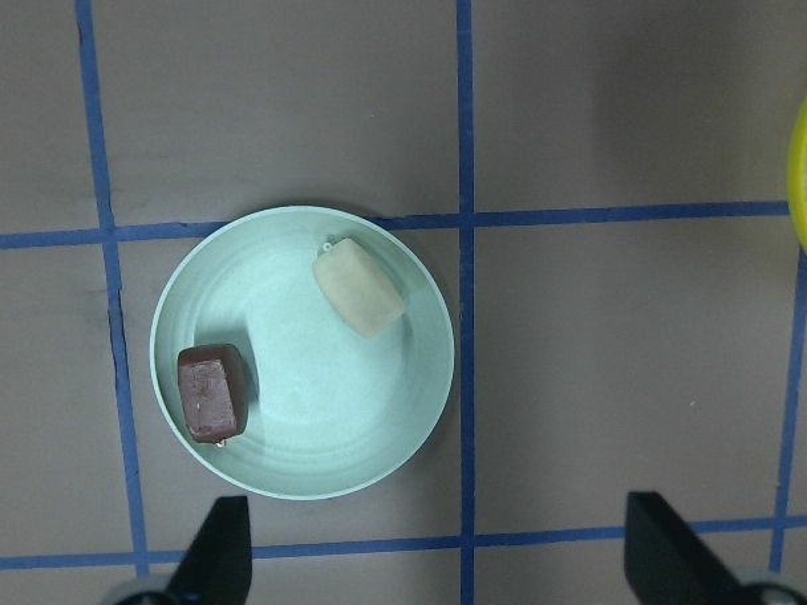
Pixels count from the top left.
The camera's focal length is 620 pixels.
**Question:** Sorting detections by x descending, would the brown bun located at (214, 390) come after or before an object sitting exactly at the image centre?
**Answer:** after

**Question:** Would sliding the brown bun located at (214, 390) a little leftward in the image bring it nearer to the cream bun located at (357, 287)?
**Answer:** no

